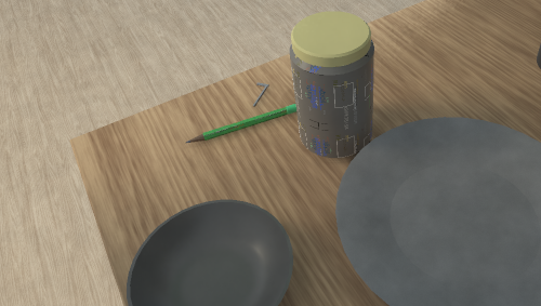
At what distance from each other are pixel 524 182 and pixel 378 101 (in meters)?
0.20

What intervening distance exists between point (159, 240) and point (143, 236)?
0.04 metres

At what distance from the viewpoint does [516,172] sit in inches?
20.06

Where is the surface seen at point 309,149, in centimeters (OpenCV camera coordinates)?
(4.5, -0.4, 57.1)

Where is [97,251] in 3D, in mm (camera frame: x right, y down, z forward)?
(-443, 252, 1407)

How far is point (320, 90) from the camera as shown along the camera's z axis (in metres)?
0.49

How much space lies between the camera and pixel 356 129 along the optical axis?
0.53 meters

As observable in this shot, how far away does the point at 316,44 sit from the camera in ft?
1.56

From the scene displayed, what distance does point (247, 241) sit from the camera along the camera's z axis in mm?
502

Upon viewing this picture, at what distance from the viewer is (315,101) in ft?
1.66

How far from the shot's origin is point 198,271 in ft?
1.61

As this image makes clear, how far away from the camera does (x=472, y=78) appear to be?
62.8 cm

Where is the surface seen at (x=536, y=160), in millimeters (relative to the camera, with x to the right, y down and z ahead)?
(280, 9, 506)

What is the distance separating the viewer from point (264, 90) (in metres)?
0.66
